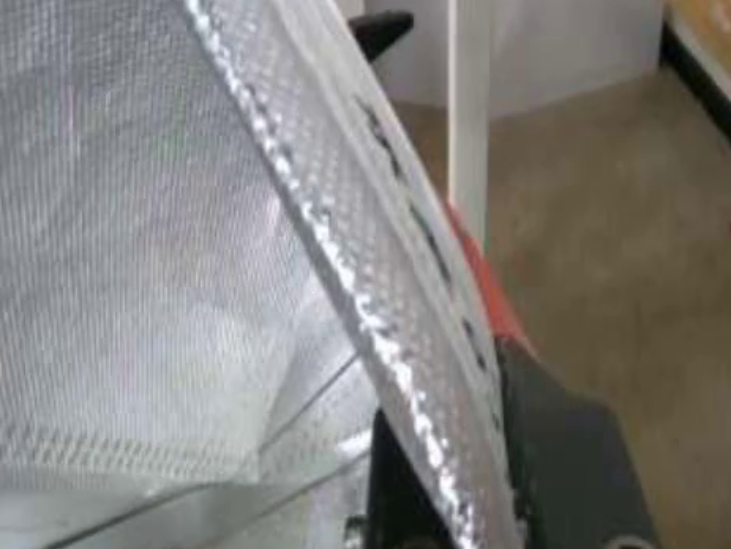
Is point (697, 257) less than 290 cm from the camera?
Yes.
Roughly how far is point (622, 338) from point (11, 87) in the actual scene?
109.4 cm.
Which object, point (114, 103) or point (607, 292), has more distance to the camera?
Point (607, 292).
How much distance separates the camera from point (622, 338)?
115.3 cm.
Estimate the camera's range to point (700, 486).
97.7 cm.
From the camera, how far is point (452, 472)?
9.0 cm.
